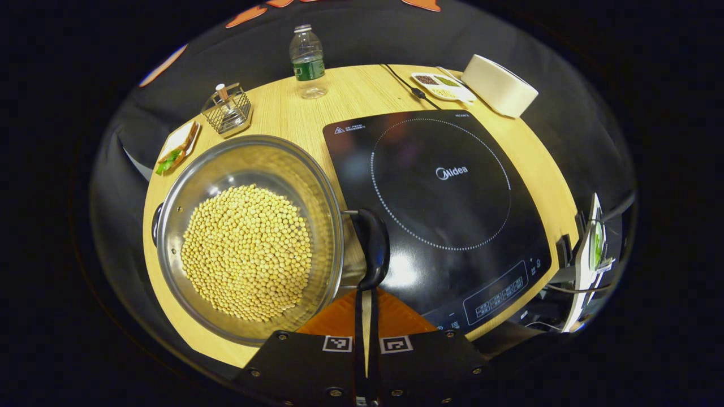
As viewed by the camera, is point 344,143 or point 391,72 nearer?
point 344,143

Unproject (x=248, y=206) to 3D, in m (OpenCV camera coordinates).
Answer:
(-0.154, 0.000, 0.210)

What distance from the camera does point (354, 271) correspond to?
0.192 m

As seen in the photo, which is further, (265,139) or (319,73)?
(319,73)

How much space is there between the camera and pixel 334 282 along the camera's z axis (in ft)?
0.436

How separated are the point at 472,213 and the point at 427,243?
0.218ft

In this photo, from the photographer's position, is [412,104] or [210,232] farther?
[412,104]

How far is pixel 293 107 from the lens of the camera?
12.29 inches

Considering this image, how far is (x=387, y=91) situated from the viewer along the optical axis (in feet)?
1.099

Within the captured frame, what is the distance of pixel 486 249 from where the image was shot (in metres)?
0.160

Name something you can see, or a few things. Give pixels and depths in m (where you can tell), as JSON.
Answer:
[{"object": "sandwich plate", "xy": [178, 148]}, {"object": "black induction cooktop", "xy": [441, 186], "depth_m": 0.185}, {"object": "white toaster", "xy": [499, 85]}, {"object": "water bottle", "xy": [307, 59]}, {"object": "wire basket", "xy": [227, 110]}, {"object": "wooden table", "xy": [350, 93], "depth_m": 0.331}]

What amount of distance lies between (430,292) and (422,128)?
0.742ft

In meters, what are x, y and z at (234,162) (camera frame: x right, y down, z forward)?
(-0.175, -0.068, 0.198)

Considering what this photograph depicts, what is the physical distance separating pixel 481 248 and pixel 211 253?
343 mm

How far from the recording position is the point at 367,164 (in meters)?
0.194

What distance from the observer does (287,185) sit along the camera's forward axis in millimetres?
210

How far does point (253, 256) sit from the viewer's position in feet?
0.621

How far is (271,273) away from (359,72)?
578 millimetres
